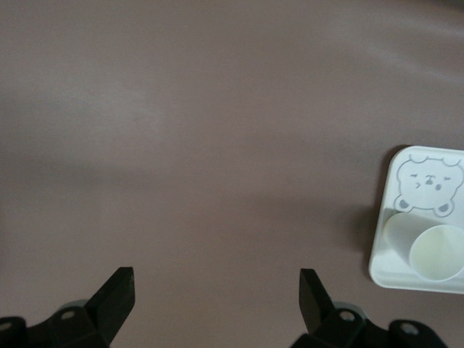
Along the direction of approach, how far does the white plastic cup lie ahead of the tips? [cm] That'd be 18.4 cm.
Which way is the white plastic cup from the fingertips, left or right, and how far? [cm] Should be 26.1 cm right.
